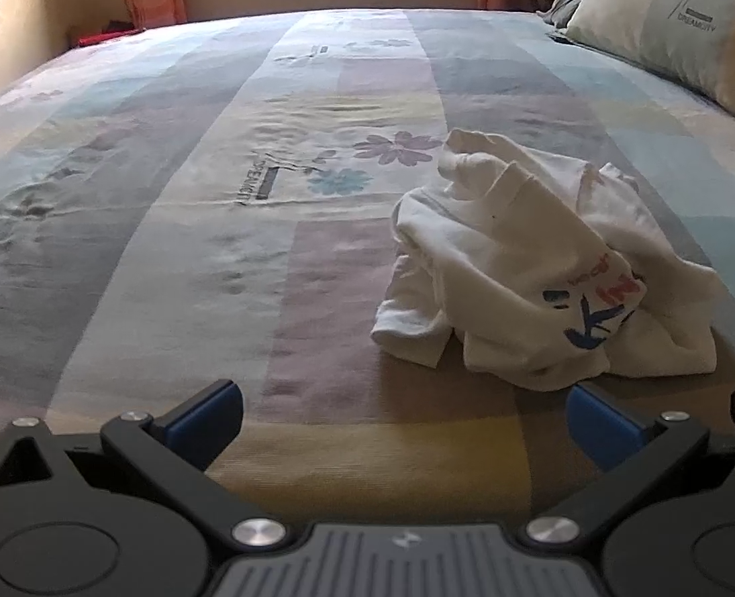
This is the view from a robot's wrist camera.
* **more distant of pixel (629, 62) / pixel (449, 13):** Pixel (449, 13)
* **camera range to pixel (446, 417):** 32.5 centimetres
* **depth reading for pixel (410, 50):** 102.1 centimetres
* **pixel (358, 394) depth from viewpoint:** 34.1 centimetres
